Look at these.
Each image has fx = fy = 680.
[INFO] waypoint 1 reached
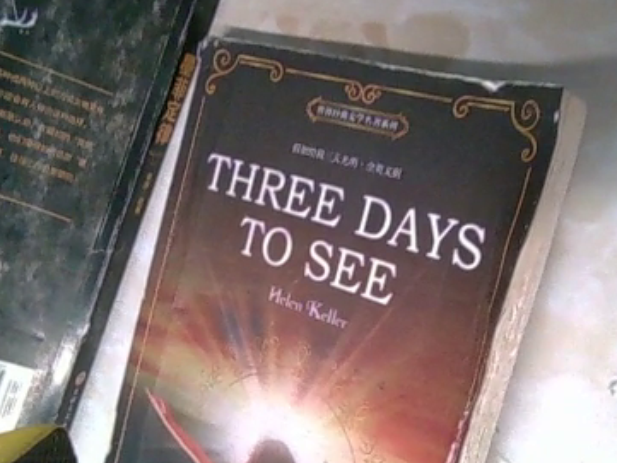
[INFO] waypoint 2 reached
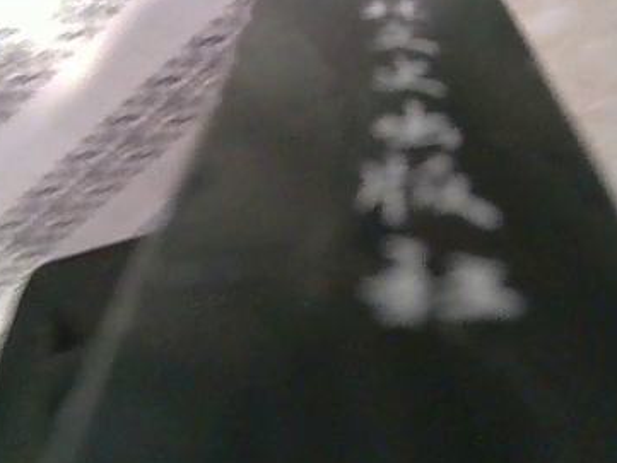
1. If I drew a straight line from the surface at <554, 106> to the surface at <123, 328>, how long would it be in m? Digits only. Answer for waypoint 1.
0.192
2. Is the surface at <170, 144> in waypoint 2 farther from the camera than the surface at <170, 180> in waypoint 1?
yes
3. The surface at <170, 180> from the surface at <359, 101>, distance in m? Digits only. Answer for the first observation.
0.090
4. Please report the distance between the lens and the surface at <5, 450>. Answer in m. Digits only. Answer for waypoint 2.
0.469
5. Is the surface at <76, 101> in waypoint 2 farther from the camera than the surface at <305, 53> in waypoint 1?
yes
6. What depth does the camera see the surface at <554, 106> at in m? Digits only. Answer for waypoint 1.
0.185
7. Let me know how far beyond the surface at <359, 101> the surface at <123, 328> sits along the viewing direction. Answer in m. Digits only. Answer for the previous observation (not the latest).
0.062
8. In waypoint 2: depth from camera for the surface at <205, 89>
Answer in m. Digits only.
0.674
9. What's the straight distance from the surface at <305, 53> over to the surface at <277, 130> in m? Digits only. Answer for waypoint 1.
0.028
